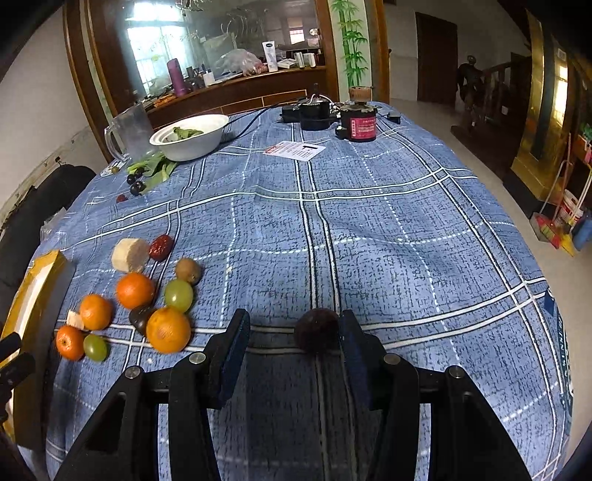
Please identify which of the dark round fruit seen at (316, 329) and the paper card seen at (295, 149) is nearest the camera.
the dark round fruit
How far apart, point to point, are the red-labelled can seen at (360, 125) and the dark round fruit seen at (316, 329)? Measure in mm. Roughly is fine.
approximately 306 mm
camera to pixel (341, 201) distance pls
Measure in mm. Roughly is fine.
approximately 219 mm
